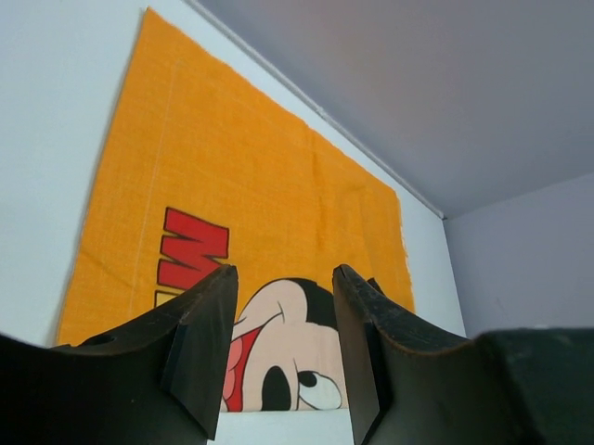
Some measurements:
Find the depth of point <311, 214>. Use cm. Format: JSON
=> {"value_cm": 50.7}
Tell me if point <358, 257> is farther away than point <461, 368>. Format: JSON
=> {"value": true}
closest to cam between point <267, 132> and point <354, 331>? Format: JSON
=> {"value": "point <354, 331>"}
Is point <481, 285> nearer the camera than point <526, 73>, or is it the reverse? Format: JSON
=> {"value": "point <526, 73>"}
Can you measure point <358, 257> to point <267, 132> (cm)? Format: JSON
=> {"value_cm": 23.3}
